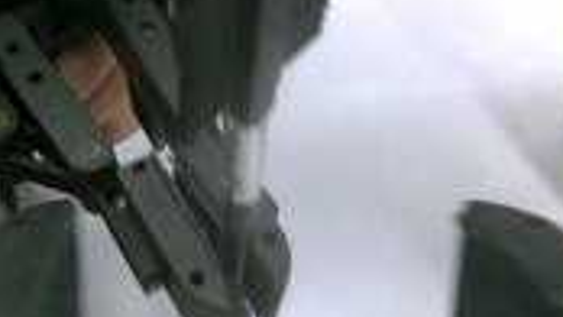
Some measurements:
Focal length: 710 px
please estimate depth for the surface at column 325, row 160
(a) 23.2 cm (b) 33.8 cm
b
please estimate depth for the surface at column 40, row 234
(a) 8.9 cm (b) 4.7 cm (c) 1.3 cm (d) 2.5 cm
a
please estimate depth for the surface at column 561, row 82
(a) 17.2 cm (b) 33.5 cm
b
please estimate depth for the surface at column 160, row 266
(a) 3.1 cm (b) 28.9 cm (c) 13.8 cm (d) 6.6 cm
c
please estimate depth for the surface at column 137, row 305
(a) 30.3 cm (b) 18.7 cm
a
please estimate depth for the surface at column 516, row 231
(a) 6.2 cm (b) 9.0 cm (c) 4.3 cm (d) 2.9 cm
b
